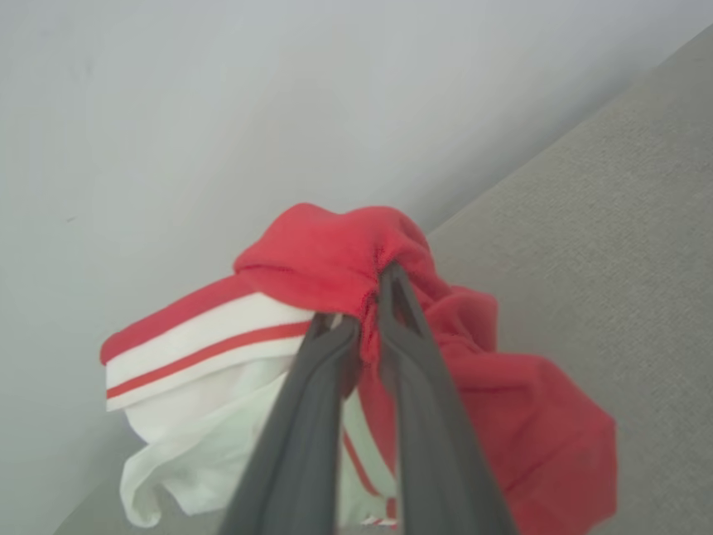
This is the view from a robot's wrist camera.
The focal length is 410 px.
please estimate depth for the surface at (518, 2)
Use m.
0.415 metres.
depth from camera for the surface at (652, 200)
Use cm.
34.6 centimetres.
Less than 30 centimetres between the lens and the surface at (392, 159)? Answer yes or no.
No.
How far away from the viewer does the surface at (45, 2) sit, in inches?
11.1 inches.
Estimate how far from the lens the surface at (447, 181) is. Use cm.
56.2 centimetres.
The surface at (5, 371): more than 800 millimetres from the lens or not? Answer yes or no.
No.
